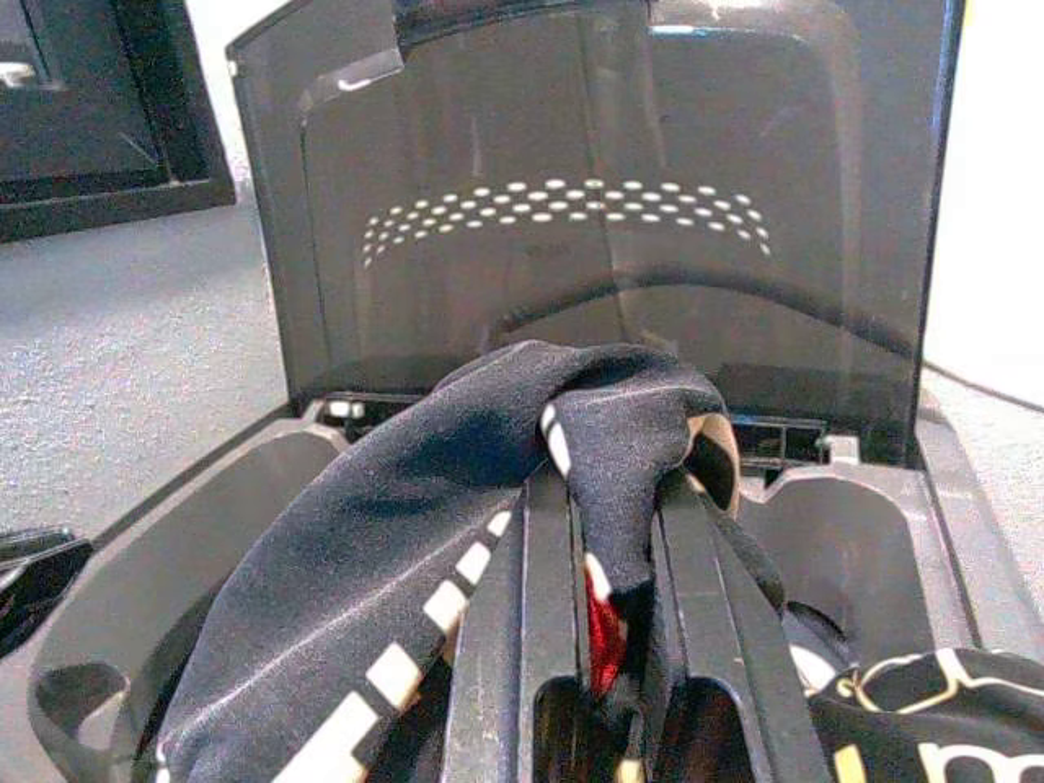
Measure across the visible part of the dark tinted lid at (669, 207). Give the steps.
True size ≈ 41.9 cm
Endpoints: (253, 164), (929, 234)
Size in pixels = √((929 − 253)² + (234 − 164)²) = 680 px
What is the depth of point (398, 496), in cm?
11.3
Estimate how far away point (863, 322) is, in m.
0.35
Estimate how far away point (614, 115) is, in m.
0.36
